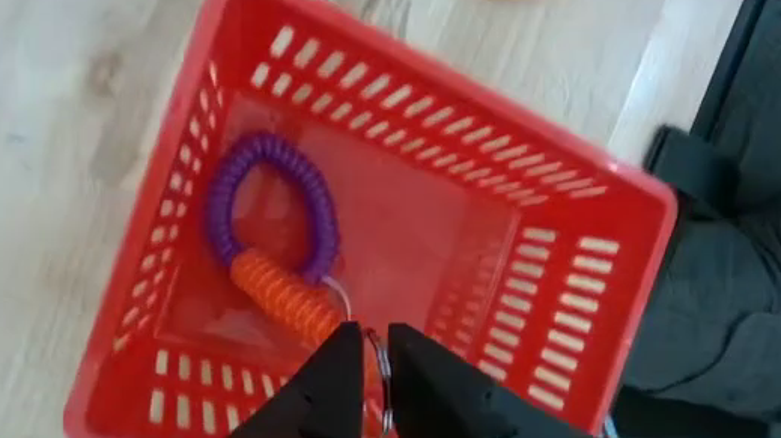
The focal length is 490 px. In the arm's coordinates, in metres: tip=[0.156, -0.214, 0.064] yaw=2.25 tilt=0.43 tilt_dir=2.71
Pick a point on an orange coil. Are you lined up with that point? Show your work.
Orange coil: pixel (286, 298)
Going straight down, the gripper lands at: (316, 298)
Offset right in the picture: about -0.008 m
Offset up in the picture: about -0.001 m
Picture right, in the arm's axes = (cos(yaw), sin(yaw)) = (cos(2.25), sin(2.25)) = (-0.628, 0.778)
Picture up, in the arm's axes = (-sin(yaw), cos(yaw)) = (-0.778, -0.628)
Move = offset right * picture right + offset up * picture up = -0.008 * (-0.628, 0.778) + (-0.001) * (-0.778, -0.628) = (0.006, -0.006) m
New position = tip + move = (0.156, -0.214) + (0.006, -0.006) = (0.162, -0.220) m
Distance to move = sqrt(0.006^2 + (-0.006)^2) = 0.008 m
Lined up (within 0.02 m)? 0.008 < 0.02, so yes
